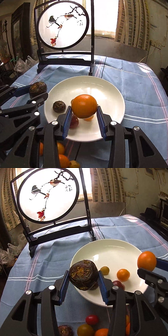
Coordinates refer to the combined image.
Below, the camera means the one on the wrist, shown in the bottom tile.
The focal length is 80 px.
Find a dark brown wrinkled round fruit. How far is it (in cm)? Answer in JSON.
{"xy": [83, 275], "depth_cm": 10.2}
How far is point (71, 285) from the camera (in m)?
0.221
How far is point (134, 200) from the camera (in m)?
0.816
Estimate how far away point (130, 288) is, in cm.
17.8
